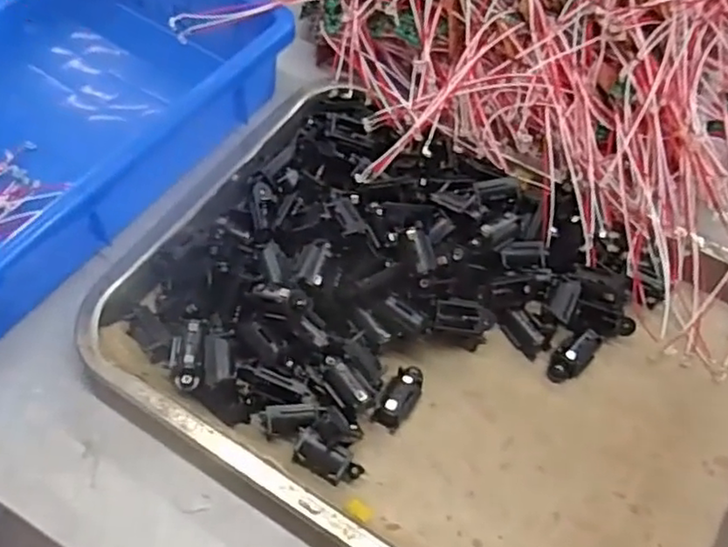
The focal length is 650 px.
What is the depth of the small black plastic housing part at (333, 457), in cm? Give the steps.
Opposite edges: (297, 435), (363, 474)
Actual size ≈ 3.7 cm
Size in pixels = √((363 - 297)² + (474 - 435)²) = 77 px
Depth = focal length · actual size / size in pixels = 650 · 3.7 / 77 = 31.2 cm
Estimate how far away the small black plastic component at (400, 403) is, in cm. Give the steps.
Opposite edges: (418, 367), (382, 425)
Actual size ≈ 3.5 cm
Size in pixels = √((418 - 382)² + (425 - 367)²) = 68 px
Depth = focal length · actual size / size in pixels = 650 · 3.5 / 68 = 33.5 cm
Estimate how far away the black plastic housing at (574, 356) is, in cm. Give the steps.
Opposite edges: (594, 331), (551, 381)
Actual size ≈ 3.6 cm
Size in pixels = √((594 - 551)² + (381 - 331)²) = 66 px
Depth = focal length · actual size / size in pixels = 650 · 3.6 / 66 = 35.5 cm
